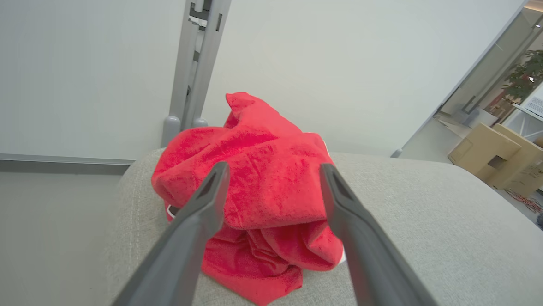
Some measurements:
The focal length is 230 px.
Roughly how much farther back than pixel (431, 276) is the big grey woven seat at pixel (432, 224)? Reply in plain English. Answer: Depth-wise, the big grey woven seat at pixel (432, 224) exceeds pixel (431, 276) by 3.9 inches.
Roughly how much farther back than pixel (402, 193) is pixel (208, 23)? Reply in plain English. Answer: Depth-wise, pixel (208, 23) exceeds pixel (402, 193) by 3.2 inches.
